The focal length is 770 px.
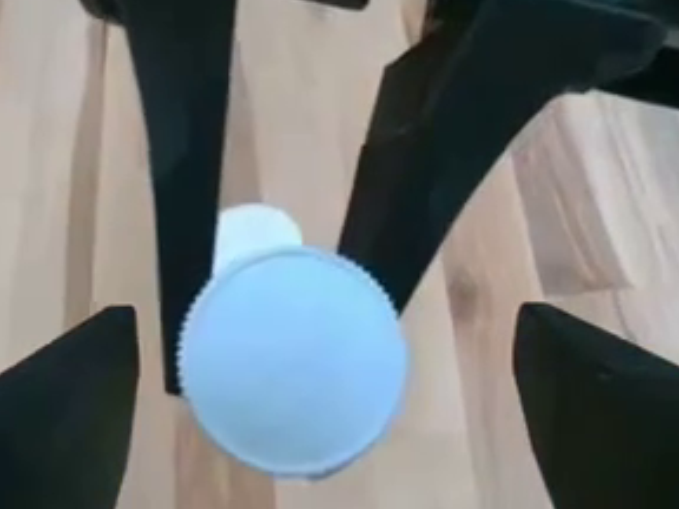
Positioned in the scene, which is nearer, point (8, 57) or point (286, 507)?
point (286, 507)

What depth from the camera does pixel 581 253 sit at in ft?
1.258

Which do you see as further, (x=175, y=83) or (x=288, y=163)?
(x=288, y=163)

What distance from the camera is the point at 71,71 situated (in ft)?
1.442

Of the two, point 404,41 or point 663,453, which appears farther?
point 404,41

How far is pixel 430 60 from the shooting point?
0.128m

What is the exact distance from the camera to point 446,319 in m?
0.374

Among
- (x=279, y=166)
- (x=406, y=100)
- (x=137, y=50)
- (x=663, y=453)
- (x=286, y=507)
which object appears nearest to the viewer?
(x=663, y=453)

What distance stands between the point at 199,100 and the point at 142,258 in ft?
0.950

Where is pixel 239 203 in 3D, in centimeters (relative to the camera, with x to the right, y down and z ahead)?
(-5.4, -2.7, 40.1)

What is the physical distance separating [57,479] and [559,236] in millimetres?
343

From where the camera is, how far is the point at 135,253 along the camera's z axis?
39.2 centimetres

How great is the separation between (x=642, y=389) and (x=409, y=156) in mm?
54

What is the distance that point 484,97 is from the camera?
0.395 feet

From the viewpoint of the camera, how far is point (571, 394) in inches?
3.64

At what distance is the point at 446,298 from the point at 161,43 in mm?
282

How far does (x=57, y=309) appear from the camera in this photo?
38.1cm

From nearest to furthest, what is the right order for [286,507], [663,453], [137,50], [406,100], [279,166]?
1. [663,453]
2. [137,50]
3. [406,100]
4. [286,507]
5. [279,166]

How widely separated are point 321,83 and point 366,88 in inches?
1.00

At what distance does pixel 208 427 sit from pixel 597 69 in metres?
0.080

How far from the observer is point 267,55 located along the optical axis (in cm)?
43.7

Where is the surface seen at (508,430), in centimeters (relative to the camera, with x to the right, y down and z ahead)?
(7.3, 7.7, 35.4)

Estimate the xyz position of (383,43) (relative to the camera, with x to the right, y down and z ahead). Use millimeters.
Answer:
(24, -122, 437)
